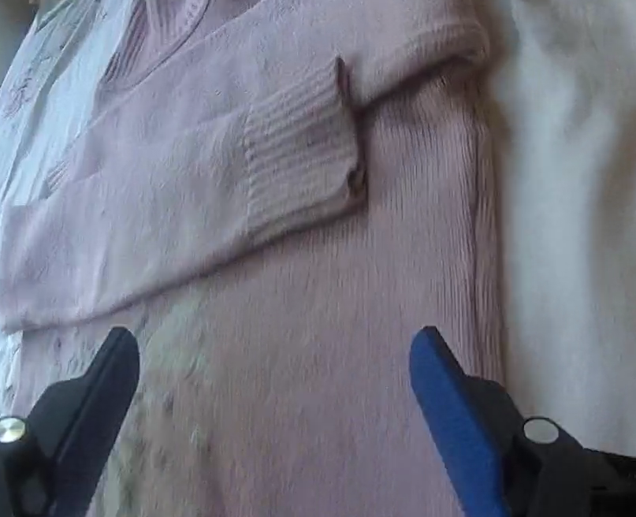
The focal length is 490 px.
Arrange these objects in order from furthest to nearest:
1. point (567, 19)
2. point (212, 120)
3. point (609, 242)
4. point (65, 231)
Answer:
1. point (65, 231)
2. point (212, 120)
3. point (567, 19)
4. point (609, 242)

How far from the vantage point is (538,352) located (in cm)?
16.9

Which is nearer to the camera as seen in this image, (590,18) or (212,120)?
(590,18)

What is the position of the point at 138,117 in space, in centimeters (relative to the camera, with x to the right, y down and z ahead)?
(-15.6, -12.2, 39.0)

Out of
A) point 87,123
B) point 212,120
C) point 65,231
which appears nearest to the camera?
point 212,120

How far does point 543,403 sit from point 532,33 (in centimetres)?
16.7

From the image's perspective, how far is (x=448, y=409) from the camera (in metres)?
0.095

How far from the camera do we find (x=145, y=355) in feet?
1.057

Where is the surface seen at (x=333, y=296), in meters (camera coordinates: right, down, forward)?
(0.008, 0.019, 0.237)

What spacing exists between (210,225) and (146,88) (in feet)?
0.565

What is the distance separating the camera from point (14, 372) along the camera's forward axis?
457 millimetres

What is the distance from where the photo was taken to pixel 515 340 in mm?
176

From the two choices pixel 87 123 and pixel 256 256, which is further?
pixel 87 123

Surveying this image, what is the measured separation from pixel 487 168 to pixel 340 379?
116mm

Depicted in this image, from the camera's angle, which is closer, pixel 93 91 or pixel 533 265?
pixel 533 265

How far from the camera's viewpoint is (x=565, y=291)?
168 mm

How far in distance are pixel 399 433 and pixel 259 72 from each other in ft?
0.821

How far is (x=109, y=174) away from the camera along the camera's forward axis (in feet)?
1.281

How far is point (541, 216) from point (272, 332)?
147 mm

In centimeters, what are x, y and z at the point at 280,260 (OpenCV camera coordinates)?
(-2.1, 0.1, 26.6)

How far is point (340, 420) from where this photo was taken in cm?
21.6

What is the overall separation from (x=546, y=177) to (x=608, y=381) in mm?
85

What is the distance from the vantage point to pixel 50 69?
0.737m
